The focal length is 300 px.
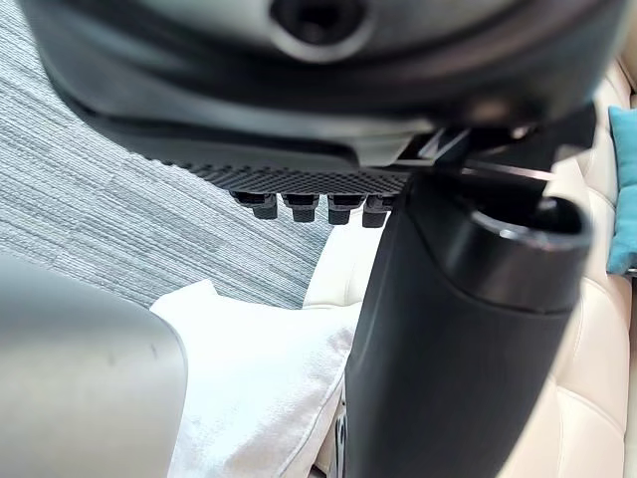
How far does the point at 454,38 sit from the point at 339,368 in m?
0.278

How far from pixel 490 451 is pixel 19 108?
0.847m

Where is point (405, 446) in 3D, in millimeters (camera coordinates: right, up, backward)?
(17, -45, -69)

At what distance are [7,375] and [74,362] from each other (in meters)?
0.031

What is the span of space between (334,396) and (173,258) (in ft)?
1.684

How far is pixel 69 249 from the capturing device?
57.2 centimetres

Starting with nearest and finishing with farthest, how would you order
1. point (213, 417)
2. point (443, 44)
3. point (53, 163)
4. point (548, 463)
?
point (443, 44), point (213, 417), point (548, 463), point (53, 163)

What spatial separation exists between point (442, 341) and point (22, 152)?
0.801 meters

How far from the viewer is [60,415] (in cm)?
7.6

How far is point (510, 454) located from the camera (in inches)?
2.77

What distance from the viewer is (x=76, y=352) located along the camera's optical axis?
0.087 meters

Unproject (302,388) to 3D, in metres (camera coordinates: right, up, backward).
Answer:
(-0.027, -0.122, -0.271)

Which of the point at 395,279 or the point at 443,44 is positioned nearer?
the point at 443,44

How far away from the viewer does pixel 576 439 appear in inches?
15.44

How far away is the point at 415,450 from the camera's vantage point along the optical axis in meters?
0.068

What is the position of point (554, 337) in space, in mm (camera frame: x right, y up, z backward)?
(44, -16, -58)

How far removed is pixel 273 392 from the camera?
0.267 m

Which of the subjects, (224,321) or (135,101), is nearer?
(135,101)

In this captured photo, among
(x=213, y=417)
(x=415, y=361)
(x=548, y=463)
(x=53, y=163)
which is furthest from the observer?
(x=53, y=163)

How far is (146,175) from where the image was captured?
2.046 ft

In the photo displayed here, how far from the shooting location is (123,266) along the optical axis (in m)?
0.607

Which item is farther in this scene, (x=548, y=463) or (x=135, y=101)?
(x=548, y=463)

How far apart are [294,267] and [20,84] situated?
2.117ft
